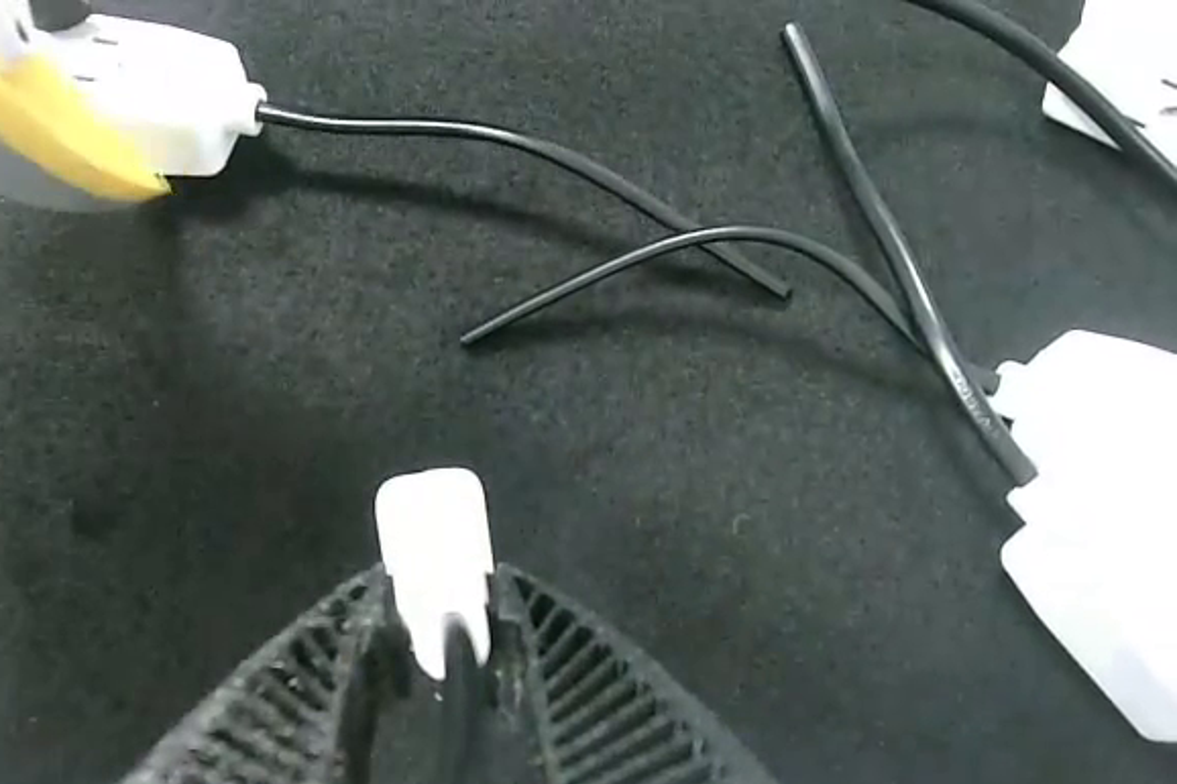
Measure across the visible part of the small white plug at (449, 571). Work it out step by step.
Real size ≈ 1.5 cm
Endpoints: (391, 581), (493, 564)
Size in the image = √((493 − 391)² + (581 − 564)²) = 103 px
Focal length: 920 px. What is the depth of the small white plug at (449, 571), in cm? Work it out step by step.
Depth = focal length × real size ÷ size in the image = 920 × 1.5 ÷ 103 = 13.4 cm
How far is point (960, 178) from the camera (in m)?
0.221
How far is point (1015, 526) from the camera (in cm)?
19.4
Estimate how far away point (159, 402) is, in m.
0.207
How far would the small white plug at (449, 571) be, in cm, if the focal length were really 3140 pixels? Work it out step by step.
Depth = focal length × real size ÷ size in the image = 3140 × 1.5 ÷ 103 = 45.7 cm
